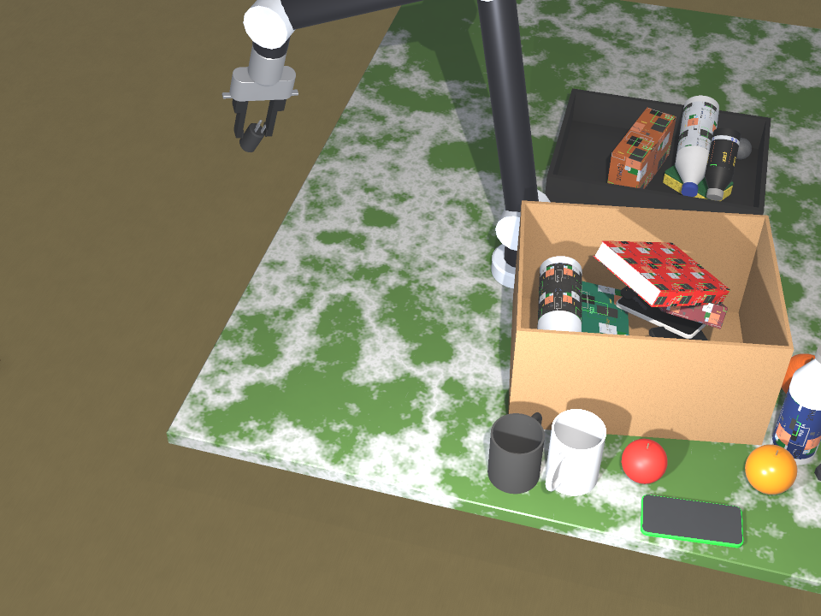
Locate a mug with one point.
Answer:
(571,463)

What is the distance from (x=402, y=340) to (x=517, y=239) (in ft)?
0.865

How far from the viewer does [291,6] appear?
73.50 inches

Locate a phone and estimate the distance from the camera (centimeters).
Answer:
[692,521], 174.6 centimeters

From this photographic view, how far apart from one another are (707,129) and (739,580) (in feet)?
2.977

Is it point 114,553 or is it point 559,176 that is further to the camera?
point 114,553

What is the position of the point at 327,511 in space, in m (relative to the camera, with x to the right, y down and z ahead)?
(-0.177, 0.431, 2.506)

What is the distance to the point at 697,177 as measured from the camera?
2228 millimetres

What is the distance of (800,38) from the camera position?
270.1 centimetres

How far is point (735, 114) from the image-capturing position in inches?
93.04

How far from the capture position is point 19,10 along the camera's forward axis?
394.0cm

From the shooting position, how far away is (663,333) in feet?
6.273

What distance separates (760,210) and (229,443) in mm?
1044

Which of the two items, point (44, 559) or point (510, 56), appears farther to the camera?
point (44, 559)

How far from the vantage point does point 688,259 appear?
1.889 m

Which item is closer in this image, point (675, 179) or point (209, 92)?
point (675, 179)

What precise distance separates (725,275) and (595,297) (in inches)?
9.06

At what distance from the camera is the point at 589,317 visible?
194.2 centimetres

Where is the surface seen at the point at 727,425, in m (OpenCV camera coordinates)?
(0.492, 0.183, 1.834)
